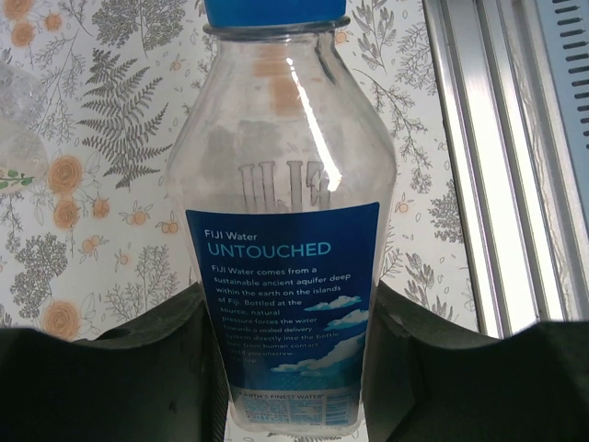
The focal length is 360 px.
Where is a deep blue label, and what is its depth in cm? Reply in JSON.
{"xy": [287, 278], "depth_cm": 8.0}
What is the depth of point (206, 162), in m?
0.074
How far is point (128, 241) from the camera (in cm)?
34.6
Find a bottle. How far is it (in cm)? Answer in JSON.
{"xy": [281, 174], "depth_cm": 7.2}
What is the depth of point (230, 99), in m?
0.074
